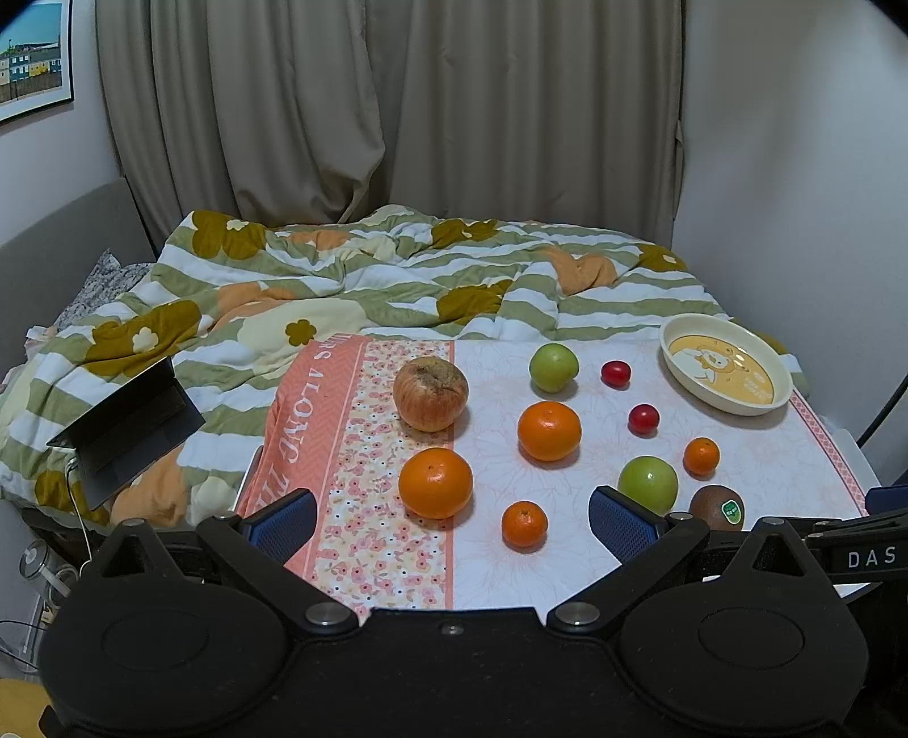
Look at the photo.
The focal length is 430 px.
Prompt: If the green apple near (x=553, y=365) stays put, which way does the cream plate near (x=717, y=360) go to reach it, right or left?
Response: left

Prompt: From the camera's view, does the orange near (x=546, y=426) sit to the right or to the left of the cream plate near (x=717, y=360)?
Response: left

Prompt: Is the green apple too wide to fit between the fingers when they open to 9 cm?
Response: No

